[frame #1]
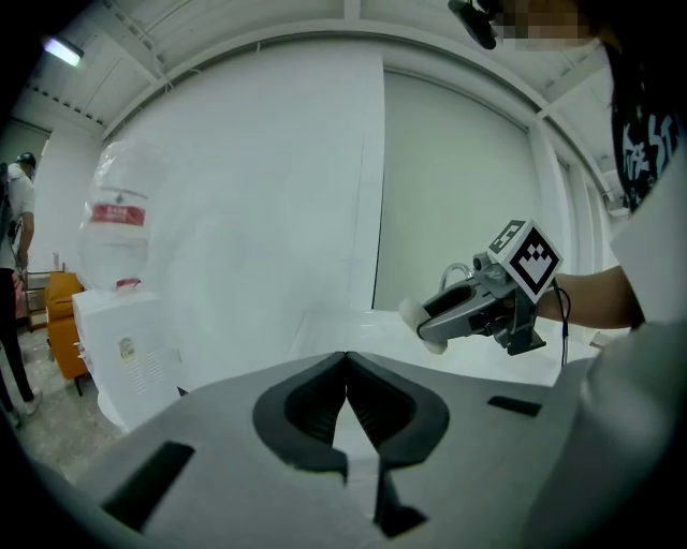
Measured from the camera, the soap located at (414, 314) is 19.9 cm away.
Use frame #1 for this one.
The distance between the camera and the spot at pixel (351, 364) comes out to 9.6 cm.
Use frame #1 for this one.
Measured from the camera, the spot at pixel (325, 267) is 62.4 cm away.
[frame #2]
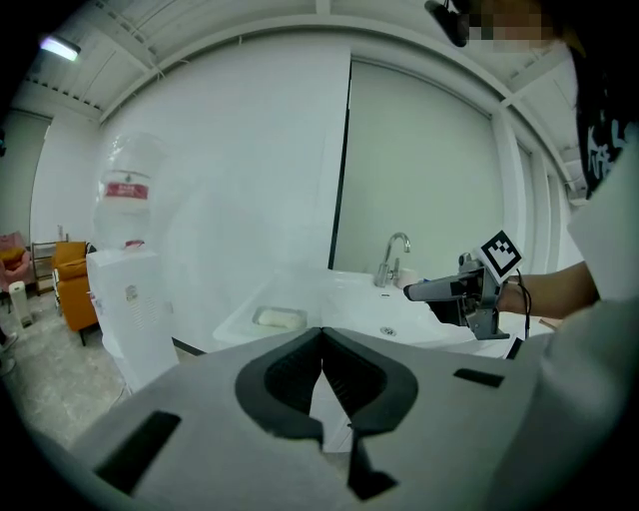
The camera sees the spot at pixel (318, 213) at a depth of 69.9 cm.
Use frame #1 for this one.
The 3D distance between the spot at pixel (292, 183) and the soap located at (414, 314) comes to 66.9 cm.
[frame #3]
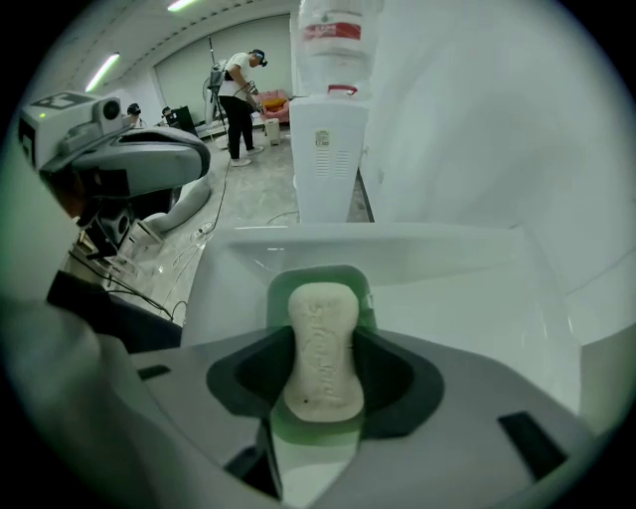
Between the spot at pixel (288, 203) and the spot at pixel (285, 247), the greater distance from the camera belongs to the spot at pixel (288, 203).
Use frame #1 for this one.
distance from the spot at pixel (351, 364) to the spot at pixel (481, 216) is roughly 111.3 cm
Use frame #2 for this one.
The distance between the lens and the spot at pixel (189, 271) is 74.1 cm.
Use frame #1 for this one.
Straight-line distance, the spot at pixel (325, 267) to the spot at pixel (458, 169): 96.3 cm.
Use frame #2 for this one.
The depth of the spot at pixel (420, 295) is 19.1 cm.
